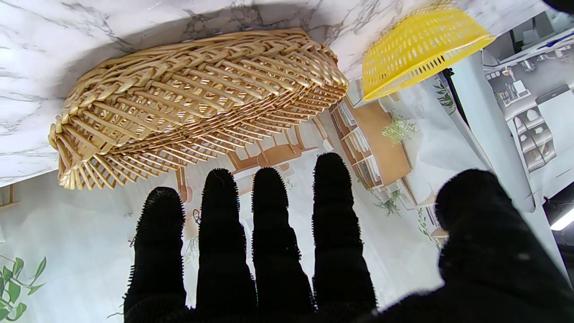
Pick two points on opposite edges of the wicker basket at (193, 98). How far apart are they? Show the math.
Actual size ≈ 26.6 cm
Opposite edges: (49, 141), (337, 60)
Size in the image = √((337 - 49)² + (141 - 60)²) = 299 px
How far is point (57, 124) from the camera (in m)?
0.180
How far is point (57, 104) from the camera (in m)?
0.216
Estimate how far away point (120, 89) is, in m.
0.168
